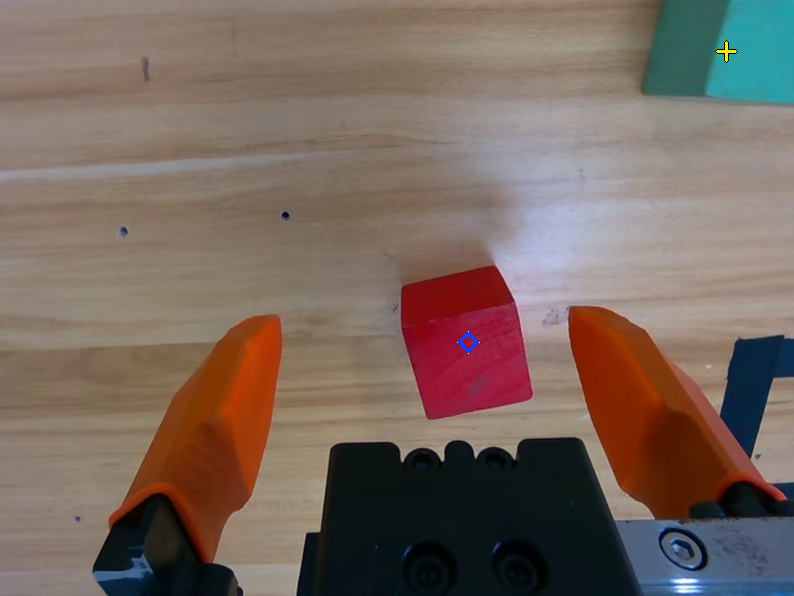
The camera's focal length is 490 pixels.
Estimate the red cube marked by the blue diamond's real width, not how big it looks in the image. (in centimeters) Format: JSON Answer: {"answer_cm": 3.9}
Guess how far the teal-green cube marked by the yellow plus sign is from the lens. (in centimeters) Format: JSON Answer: {"answer_cm": 13.2}
